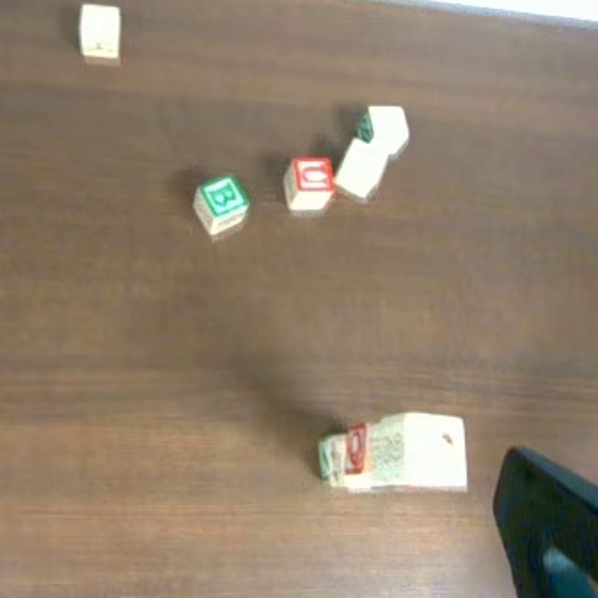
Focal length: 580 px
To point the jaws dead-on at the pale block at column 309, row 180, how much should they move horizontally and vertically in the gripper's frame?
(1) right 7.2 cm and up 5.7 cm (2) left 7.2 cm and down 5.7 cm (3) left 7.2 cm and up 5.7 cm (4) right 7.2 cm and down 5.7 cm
4
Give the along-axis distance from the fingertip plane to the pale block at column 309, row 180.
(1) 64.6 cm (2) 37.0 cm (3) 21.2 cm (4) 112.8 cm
2
